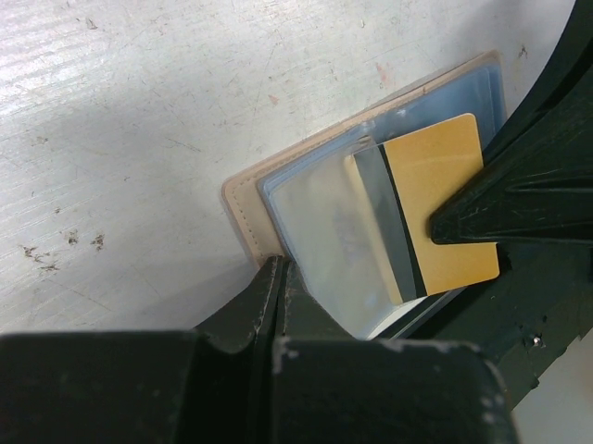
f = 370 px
Give the depth of pixel <569, 83> relative to the camera. Reply in plain English.
Answer: From the lens, pixel <569, 83> is about 13.4 centimeters away.
So is pixel <429, 155> further from the camera than 9 centimeters, would you say? Reply YES or NO.
Answer: YES
what is distance between pixel <429, 155> and pixel <592, 243>
Reply in plain English.
Answer: The distance separating pixel <429, 155> and pixel <592, 243> is roughly 7.1 centimeters.
Quick one: pixel <395, 35> nearer the lens than pixel <64, 72>? Reply YES or NO.
Answer: NO
Estimate the true distance between pixel <190, 237> and pixel <569, 83>. Reply in plain English.
Answer: The Euclidean distance from pixel <190, 237> to pixel <569, 83> measures 15.1 centimeters.
Between pixel <104, 322> and pixel <395, 35>, how far is it? Reply in plain English.
Answer: The distance from pixel <395, 35> to pixel <104, 322> is 16.2 centimeters.
Please report the distance between the lens and pixel <104, 322>. Reply in plain English.
Answer: The z-distance from the camera to pixel <104, 322> is 12.6 centimeters.
So how far away from us is pixel <592, 243> in this picture? Reply in plain English.
Answer: Judging by eye, pixel <592, 243> is 14.0 centimeters from the camera.
